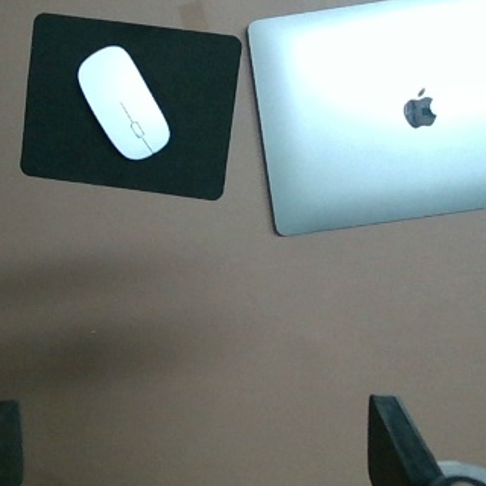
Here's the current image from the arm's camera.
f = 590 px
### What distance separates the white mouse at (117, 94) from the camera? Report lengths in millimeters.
~556 mm

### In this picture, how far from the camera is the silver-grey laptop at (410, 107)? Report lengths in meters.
~0.564 m

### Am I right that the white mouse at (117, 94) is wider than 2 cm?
yes

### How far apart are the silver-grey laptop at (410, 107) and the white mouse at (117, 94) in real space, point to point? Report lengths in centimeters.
~28.0 cm

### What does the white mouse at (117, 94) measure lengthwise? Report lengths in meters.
~0.111 m

